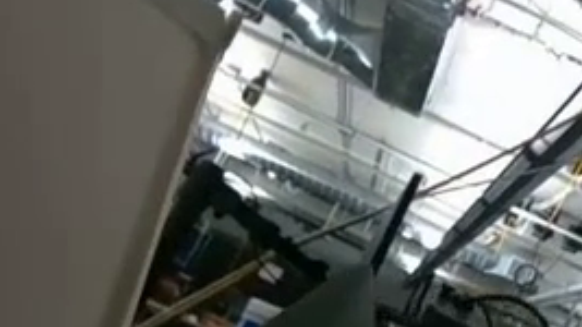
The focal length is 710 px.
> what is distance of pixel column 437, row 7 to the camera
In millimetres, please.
About 3152 millimetres from the camera.
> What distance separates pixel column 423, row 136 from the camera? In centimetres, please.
498.0 centimetres.
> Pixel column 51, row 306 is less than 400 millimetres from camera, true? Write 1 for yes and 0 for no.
1
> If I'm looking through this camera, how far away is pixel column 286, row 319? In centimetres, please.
About 8.7 centimetres from the camera.
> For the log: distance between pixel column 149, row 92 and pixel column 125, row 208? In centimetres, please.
Just about 4.4 centimetres.
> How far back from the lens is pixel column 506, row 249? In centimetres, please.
Around 514.2 centimetres.
